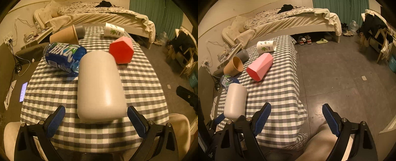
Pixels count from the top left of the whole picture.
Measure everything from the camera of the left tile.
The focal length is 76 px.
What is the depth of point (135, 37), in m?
1.289
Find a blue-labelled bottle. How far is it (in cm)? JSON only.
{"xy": [63, 57], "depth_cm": 13.0}
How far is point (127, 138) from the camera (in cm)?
10.2
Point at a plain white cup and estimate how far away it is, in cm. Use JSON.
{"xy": [99, 86], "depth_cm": 9.2}
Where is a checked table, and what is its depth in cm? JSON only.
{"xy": [52, 91], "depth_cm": 15.5}
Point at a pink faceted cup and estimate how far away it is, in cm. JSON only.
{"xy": [122, 50], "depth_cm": 16.2}
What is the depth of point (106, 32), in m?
0.252
